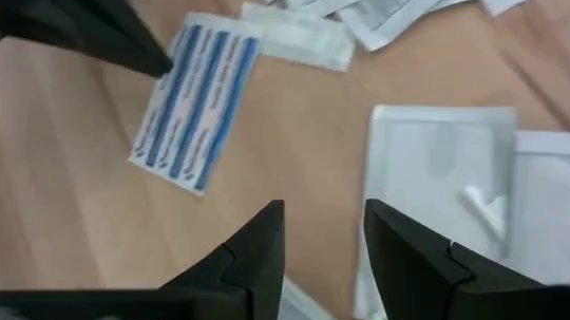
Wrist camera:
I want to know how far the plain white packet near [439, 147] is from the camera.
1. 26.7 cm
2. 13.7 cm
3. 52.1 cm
2
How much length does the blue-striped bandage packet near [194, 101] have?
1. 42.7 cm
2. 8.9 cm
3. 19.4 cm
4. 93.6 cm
2
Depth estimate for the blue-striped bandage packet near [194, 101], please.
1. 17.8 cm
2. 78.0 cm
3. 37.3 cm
1
